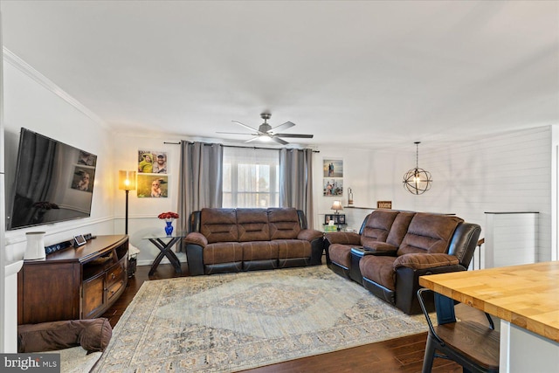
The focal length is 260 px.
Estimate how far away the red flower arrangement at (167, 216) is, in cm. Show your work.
Opposite edges: (157, 216), (179, 216)
Actual size ~ 38.4 cm
Size in the image = 179 - 157 = 22 px
Depth = focal length * actual size / size in the image = 260 * 38.4 / 22 = 453.8 cm
